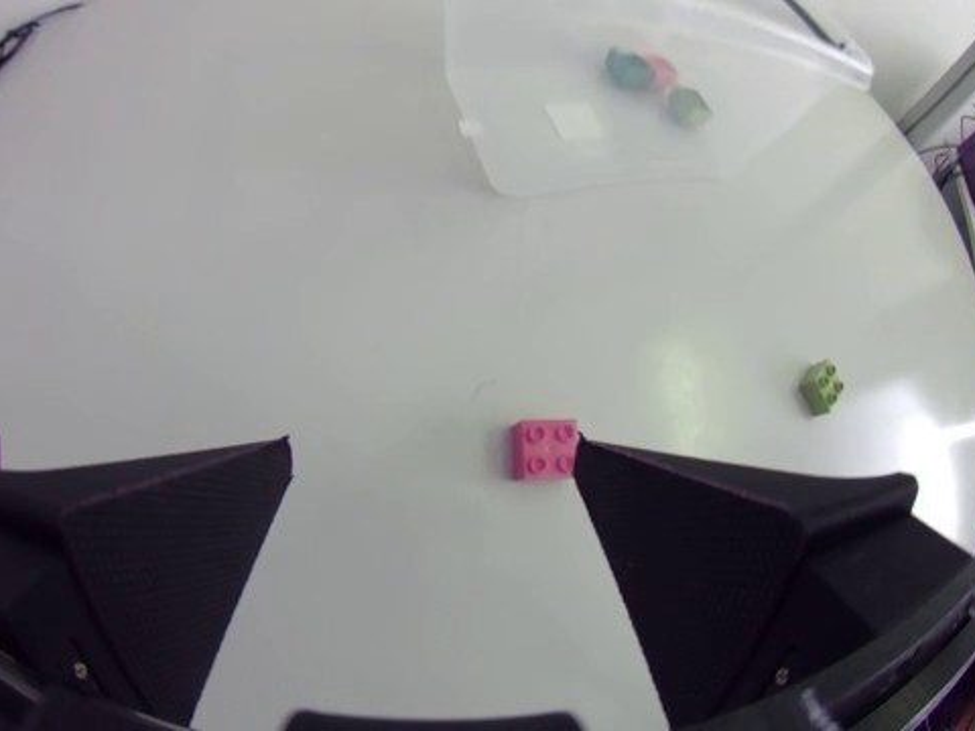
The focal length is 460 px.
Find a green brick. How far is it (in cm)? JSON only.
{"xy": [823, 386], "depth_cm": 25.5}
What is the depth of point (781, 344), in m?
0.283
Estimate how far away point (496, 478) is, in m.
0.239
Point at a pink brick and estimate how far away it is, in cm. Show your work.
Position in the image: (543, 439)
Opposite edges: (545, 421), (545, 478)
Size in the image = 478 - 421 = 57 px
Real size ≈ 3.0 cm
Distance from the camera = focal length * real size / size in the image = 460 * 3.0 / 57 = 24.2 cm
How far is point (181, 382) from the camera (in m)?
0.241
